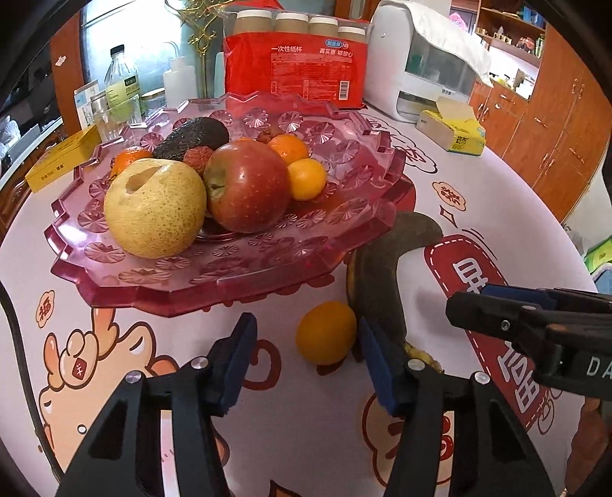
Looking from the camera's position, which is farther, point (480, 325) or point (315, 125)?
point (315, 125)

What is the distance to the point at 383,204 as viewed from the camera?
0.360ft

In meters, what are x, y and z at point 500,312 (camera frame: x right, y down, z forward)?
(0.088, 0.024, 0.076)

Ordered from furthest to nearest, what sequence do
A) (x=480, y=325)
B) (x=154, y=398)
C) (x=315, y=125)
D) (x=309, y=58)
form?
(x=309, y=58) > (x=315, y=125) > (x=480, y=325) > (x=154, y=398)

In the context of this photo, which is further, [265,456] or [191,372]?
[265,456]

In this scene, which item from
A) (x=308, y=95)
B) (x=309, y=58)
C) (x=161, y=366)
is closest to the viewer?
(x=161, y=366)

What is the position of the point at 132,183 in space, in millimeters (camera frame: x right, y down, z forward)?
(-102, -45, 107)

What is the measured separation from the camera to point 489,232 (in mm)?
221

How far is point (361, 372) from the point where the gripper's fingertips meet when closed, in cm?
4.7

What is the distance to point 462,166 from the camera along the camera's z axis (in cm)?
32.3

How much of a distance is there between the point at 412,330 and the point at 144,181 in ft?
0.639

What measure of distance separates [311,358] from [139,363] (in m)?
0.108

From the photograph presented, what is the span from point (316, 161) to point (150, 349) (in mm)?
177

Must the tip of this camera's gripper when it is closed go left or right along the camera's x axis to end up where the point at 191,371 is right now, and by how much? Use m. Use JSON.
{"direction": "left", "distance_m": 0.039}

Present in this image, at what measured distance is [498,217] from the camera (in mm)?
245

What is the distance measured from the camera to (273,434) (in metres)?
0.099

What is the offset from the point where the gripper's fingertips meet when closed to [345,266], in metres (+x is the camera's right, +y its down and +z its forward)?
(0.030, -0.029, 0.039)

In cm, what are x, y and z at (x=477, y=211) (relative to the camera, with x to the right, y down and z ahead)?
(22.4, -6.1, 24.1)

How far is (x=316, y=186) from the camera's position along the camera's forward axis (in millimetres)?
167

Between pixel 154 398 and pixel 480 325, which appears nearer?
pixel 154 398

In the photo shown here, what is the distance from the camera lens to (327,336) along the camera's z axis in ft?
0.367

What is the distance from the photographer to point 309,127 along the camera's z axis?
220 millimetres

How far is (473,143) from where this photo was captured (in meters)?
0.342

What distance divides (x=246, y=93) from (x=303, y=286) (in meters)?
0.319

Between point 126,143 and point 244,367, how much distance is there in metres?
0.240

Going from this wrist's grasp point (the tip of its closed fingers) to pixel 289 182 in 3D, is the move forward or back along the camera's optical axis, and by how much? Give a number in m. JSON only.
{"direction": "forward", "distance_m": 0.023}

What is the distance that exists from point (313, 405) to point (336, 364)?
0.091 ft
